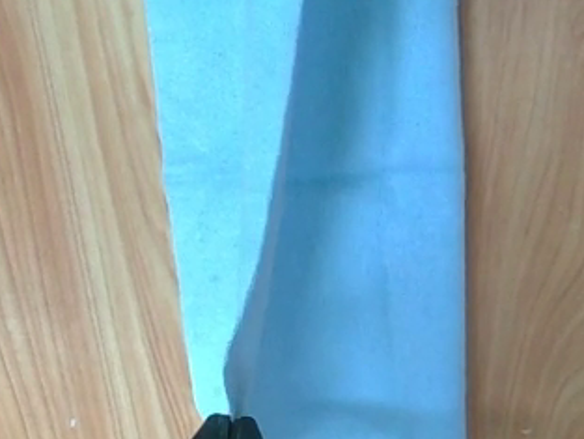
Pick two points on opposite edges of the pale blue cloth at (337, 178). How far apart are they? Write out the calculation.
Actual size ≈ 6.4 cm
Endpoints: (164, 185), (461, 174)
Size in the image = √((461 - 164)² + (185 - 174)²) = 297 px
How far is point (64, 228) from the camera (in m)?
0.19
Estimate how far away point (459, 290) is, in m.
0.16
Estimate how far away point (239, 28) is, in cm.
16.2
